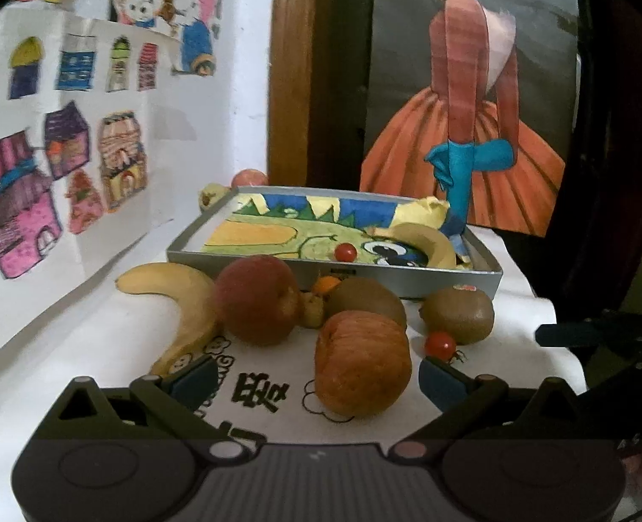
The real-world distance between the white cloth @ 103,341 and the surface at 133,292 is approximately 7.2 cm.
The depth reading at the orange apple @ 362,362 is 16.2 cm.
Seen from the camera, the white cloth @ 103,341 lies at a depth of 21.9 cm.
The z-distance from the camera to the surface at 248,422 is 17.6 cm.
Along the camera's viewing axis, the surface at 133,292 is 28.1 cm out.
